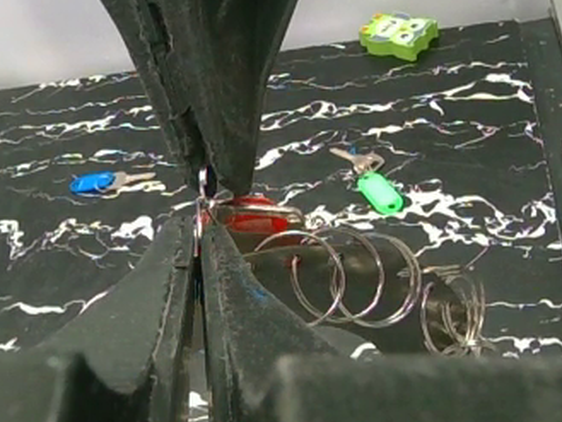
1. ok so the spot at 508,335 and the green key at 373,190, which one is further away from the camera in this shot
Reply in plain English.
I'd go with the green key at 373,190.
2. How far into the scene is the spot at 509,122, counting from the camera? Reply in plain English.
Close to 59.4 cm.
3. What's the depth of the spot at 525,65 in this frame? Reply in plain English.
64.0 cm from the camera.
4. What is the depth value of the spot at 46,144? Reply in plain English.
I'd estimate 73.9 cm.
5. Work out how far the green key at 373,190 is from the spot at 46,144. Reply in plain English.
approx 38.6 cm
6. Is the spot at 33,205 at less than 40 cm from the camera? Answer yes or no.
No.
